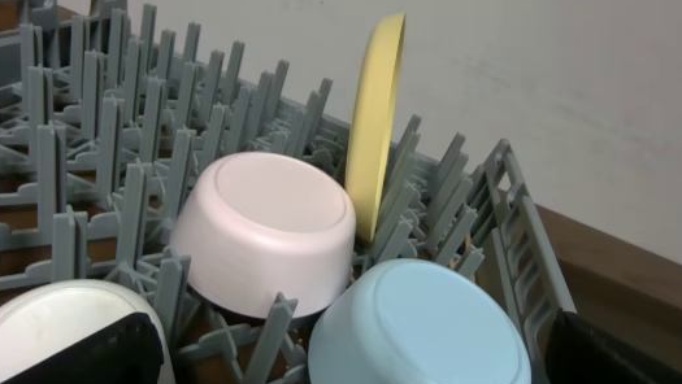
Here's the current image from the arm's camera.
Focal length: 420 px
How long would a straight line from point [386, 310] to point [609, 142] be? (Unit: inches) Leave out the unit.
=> 20.0
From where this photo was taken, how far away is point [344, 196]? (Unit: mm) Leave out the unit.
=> 280
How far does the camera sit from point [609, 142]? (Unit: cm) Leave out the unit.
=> 56.0
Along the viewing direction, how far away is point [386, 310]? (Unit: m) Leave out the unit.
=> 0.206
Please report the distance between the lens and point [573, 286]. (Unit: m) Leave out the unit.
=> 0.460
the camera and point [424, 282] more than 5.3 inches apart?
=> yes
